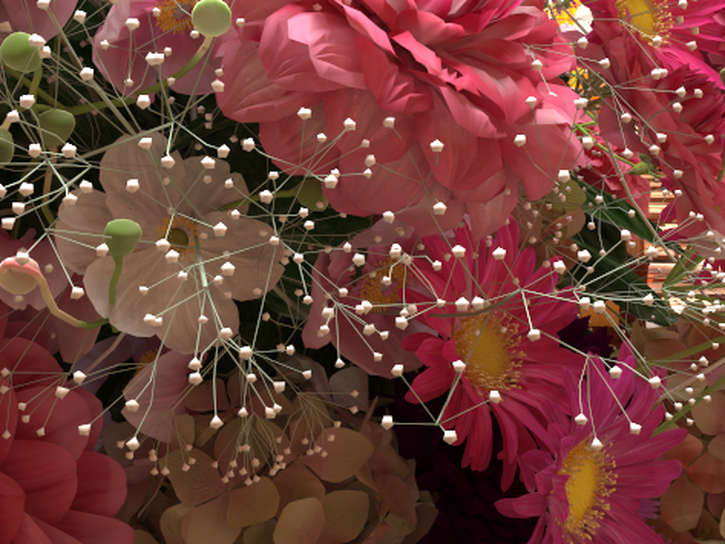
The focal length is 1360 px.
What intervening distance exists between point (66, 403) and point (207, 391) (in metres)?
0.05

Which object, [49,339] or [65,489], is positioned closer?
[65,489]

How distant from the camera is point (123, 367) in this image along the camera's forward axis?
46cm

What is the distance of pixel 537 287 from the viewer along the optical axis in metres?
0.46

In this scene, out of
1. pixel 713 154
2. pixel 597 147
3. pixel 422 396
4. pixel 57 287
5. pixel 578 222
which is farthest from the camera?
pixel 597 147

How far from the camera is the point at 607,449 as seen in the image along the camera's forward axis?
425 millimetres

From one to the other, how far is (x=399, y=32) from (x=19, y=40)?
0.09 metres

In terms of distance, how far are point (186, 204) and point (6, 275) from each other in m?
0.06

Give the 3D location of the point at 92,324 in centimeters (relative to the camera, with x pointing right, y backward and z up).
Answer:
(-7, -36, -1)

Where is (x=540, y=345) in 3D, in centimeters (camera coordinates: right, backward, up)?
(6, -45, -2)

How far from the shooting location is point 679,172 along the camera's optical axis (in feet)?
1.30

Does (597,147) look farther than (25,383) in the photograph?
Yes

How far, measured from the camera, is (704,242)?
46cm

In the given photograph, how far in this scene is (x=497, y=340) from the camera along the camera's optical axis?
45cm

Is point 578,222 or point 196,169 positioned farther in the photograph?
point 578,222

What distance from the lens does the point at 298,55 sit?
12.9 inches

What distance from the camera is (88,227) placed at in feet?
1.20

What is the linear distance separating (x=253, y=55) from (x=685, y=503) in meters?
0.25

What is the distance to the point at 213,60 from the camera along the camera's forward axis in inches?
14.7

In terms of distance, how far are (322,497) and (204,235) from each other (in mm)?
104

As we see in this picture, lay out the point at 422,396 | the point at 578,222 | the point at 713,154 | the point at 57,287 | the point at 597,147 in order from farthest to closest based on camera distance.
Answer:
1. the point at 597,147
2. the point at 578,222
3. the point at 713,154
4. the point at 422,396
5. the point at 57,287

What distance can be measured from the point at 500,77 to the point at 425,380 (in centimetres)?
10

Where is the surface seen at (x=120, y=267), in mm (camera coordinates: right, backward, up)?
(-59, -343, 2)
